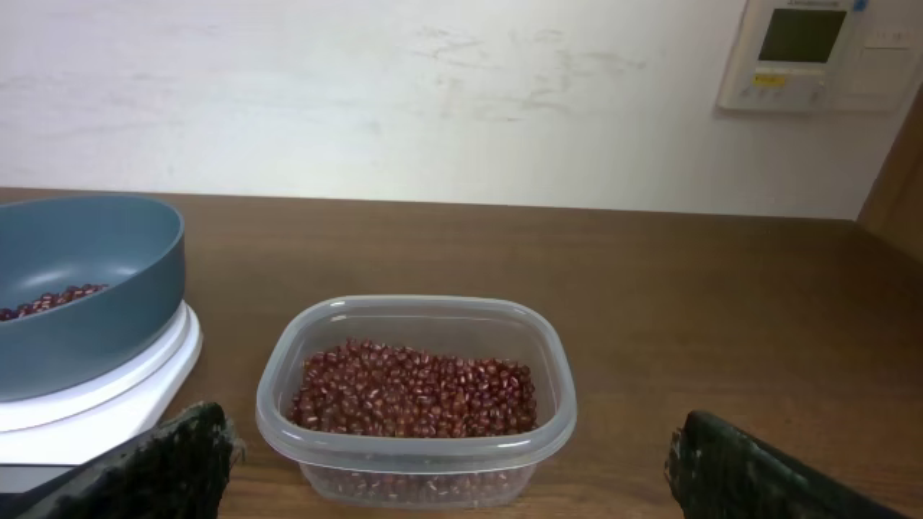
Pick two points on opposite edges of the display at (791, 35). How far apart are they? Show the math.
True size ≈ 7.9 cm
Opposite edges: (767, 34), (837, 37)
Apparent size = √((837 − 767)² + (37 − 34)²) = 70 px
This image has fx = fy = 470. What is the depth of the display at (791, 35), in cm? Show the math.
Depth = focal length × true size / apparent size = 470 × 7.9 / 70 = 53.0 cm
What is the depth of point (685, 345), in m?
0.389
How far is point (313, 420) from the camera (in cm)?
23.8
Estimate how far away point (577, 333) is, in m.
0.396
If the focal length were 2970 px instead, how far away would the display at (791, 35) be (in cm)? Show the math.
Depth = focal length × true size / apparent size = 2970 × 7.9 / 70 = 335.2 cm
